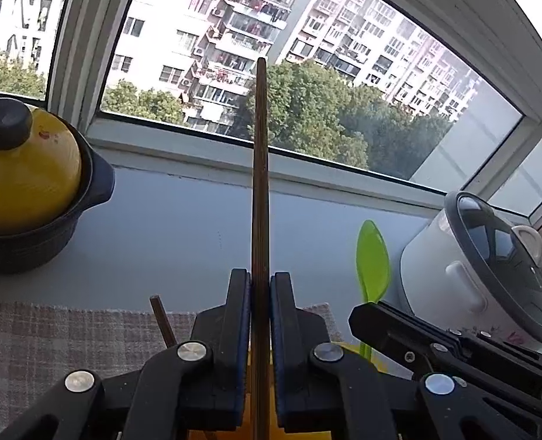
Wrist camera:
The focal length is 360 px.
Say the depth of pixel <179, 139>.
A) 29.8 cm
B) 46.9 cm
B) 46.9 cm
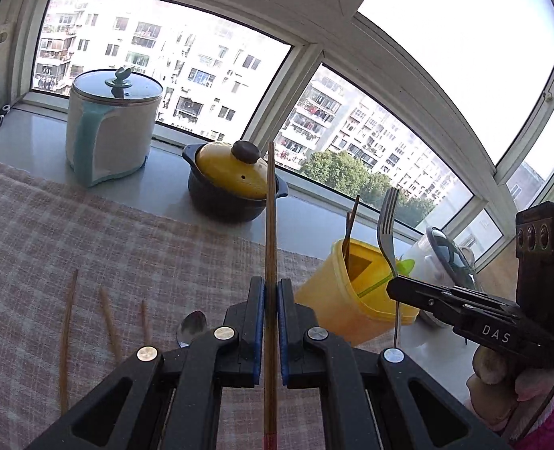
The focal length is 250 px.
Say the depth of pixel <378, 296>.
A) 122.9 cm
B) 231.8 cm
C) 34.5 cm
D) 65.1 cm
C) 34.5 cm
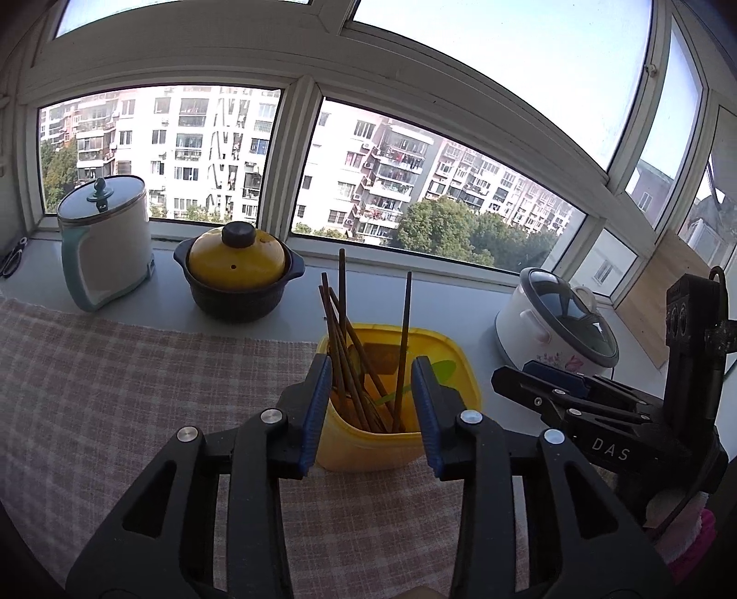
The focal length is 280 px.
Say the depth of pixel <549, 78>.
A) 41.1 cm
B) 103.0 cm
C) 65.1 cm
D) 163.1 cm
A) 41.1 cm
